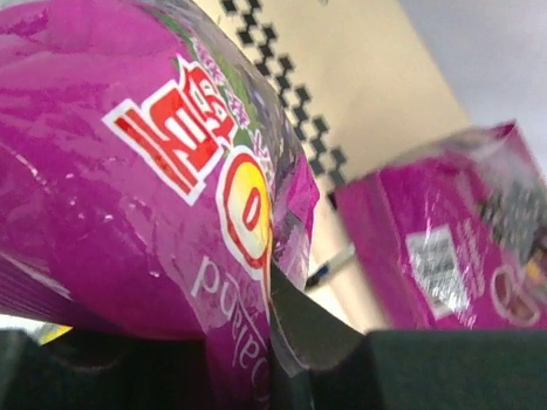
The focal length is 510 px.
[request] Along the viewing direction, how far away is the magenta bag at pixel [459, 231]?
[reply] The camera is 28.0 centimeters from the magenta bag at pixel [459, 231].
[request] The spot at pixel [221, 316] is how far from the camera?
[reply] That's 8.2 centimeters.
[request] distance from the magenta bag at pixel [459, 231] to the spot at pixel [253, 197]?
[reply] About 20.9 centimeters apart.
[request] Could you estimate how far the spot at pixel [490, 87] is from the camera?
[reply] 50.7 centimeters from the camera.
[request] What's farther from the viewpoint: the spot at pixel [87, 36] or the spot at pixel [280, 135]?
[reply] I'd go with the spot at pixel [280, 135].
